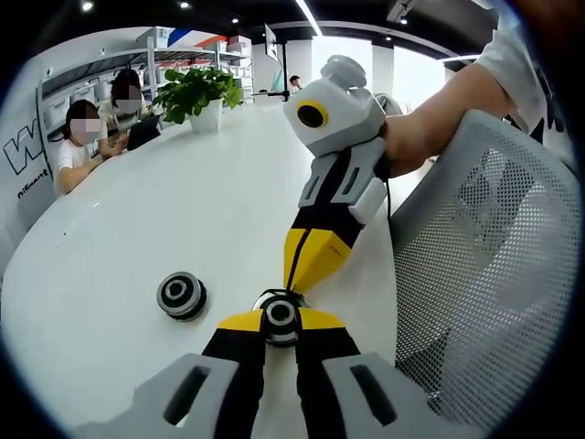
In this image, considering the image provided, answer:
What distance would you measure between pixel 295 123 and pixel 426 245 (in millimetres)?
184

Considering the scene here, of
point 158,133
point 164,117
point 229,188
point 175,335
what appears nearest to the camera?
point 175,335

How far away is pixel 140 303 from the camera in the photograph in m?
0.14

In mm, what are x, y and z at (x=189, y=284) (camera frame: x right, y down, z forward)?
(-82, 51, 139)

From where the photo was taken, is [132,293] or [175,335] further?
[132,293]

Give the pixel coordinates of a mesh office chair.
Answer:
(475, 265)

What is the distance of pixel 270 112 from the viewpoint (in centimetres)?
95.1

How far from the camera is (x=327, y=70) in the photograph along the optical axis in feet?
0.40

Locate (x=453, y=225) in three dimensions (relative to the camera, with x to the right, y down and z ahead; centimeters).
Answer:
(16.6, 0.3, 14.2)

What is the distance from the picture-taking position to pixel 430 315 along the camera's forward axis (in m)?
0.12

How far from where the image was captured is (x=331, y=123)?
13.8 cm

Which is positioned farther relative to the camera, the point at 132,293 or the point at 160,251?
the point at 160,251

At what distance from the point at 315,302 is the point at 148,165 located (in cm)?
57.6

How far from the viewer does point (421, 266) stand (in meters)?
0.16

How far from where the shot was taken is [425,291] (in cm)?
14.3

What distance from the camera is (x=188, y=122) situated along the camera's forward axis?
3.268 feet

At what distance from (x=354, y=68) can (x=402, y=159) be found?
4.11 inches

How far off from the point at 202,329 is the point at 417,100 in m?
5.06
